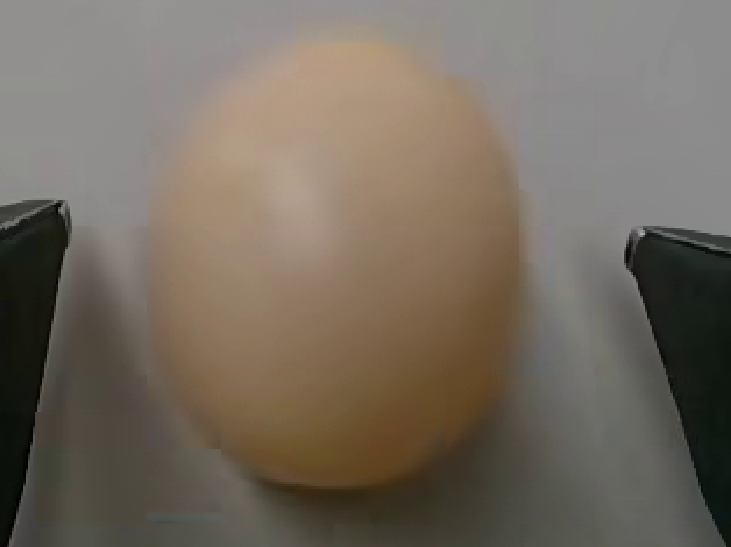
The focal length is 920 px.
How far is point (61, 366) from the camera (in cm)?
10.2
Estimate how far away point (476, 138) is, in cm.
9.4
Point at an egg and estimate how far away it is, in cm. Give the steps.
Position in the image: (334, 252)
Edges: (147, 263), (520, 263)
Span in the image = 520 - 147 = 373 px
Physical span ≈ 3.7 cm
Distance from the camera = focal length * physical span / span in the image = 920 * 3.7 / 373 = 9.1 cm
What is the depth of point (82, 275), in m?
0.106
